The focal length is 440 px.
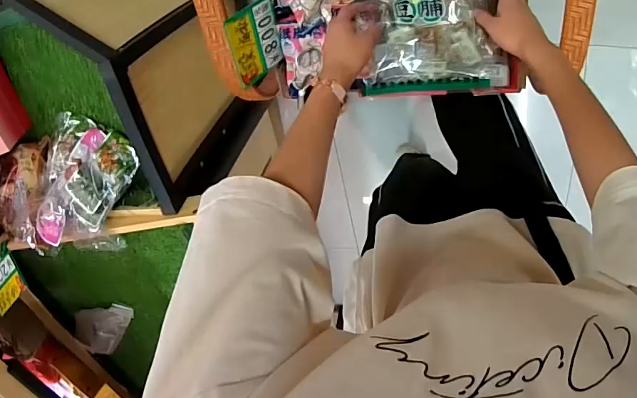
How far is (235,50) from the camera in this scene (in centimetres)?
59.2

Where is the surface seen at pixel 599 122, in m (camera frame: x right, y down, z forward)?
(0.266, -0.077, 0.350)

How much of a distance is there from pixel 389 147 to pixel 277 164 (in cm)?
97.2

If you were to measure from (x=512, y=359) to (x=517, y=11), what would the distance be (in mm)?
422

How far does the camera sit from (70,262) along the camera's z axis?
92.3 centimetres

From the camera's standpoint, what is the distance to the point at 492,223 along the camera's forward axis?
56.2 cm

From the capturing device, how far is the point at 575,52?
49.6cm

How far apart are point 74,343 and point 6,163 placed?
0.574 meters

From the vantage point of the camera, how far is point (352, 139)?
4.606 ft

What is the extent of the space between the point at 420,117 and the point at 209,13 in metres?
0.877

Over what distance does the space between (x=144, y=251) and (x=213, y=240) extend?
0.660 meters

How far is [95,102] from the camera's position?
30.06 inches

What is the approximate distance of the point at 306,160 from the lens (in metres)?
0.442

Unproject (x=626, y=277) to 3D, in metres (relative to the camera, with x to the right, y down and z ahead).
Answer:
(0.224, 0.056, 0.258)

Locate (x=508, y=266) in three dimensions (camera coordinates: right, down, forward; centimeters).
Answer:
(23.3, 8.2, 49.9)

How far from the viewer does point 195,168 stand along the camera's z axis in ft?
2.866

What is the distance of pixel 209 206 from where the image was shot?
359mm
